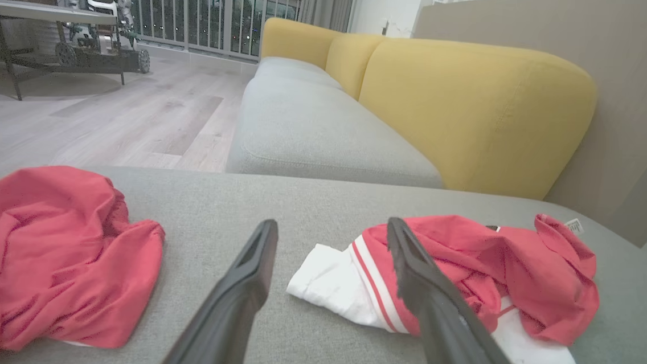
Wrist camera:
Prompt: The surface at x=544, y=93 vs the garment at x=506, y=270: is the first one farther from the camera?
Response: Yes.

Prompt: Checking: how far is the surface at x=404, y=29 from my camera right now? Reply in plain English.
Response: The surface at x=404, y=29 has a depth from the camera of 1.951 metres.

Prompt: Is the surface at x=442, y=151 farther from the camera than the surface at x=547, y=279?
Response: Yes.

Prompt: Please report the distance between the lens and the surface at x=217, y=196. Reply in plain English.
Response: The depth at the surface at x=217, y=196 is 0.372 metres.

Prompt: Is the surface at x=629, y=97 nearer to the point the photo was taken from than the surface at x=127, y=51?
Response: Yes.

